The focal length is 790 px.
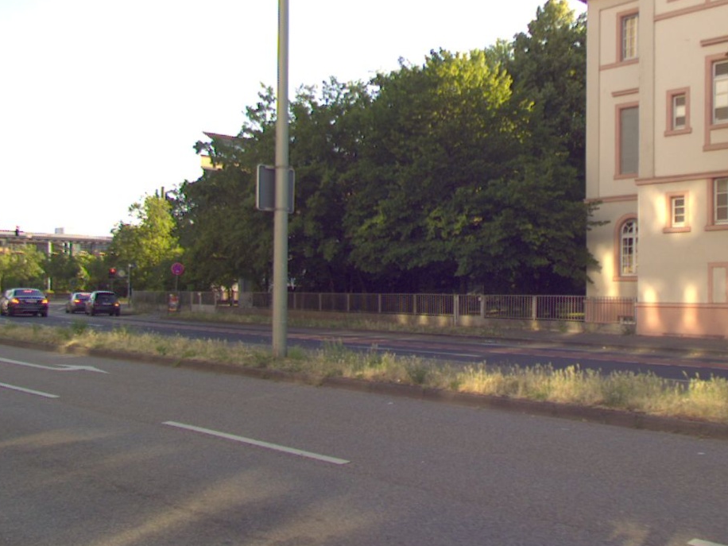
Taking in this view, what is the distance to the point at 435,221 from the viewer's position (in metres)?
31.4

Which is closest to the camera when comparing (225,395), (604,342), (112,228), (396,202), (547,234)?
(225,395)

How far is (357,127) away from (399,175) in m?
6.36

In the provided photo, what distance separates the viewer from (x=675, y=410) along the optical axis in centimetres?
782

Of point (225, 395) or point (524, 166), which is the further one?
point (524, 166)

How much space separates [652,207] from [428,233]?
8.84 metres

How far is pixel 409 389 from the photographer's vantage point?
33.7 feet

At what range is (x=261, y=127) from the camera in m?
42.7

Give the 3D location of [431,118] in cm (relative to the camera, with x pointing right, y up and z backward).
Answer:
(282, 620, -3244)

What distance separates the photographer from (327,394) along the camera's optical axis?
11059 mm

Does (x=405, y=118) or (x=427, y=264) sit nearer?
(x=427, y=264)

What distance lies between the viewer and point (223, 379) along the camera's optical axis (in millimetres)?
12978

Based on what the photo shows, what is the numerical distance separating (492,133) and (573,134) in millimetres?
10656

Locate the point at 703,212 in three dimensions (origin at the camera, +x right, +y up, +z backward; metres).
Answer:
(10.07, 1.73, -22.64)

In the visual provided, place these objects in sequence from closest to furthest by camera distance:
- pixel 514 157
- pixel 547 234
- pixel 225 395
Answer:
pixel 225 395, pixel 547 234, pixel 514 157

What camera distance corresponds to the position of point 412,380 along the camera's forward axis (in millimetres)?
10522

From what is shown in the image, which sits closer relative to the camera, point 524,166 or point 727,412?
point 727,412

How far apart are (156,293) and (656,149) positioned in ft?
164

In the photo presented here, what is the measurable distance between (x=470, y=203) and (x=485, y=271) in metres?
2.79

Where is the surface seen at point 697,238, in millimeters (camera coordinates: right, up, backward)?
(9914, 978, -22712)

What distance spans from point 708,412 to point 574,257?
22.0 m

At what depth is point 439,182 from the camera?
30702 millimetres

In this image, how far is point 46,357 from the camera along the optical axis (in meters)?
18.2
